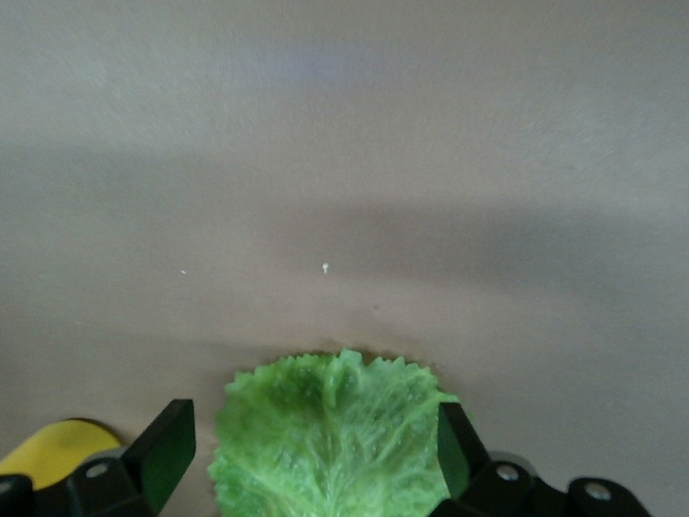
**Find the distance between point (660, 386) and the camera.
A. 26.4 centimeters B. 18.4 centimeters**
B

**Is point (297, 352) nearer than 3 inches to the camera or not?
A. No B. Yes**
A

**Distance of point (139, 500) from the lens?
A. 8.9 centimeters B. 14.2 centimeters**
A

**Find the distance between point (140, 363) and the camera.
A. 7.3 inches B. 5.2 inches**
A

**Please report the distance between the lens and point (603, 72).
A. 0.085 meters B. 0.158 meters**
B

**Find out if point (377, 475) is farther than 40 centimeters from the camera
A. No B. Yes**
A

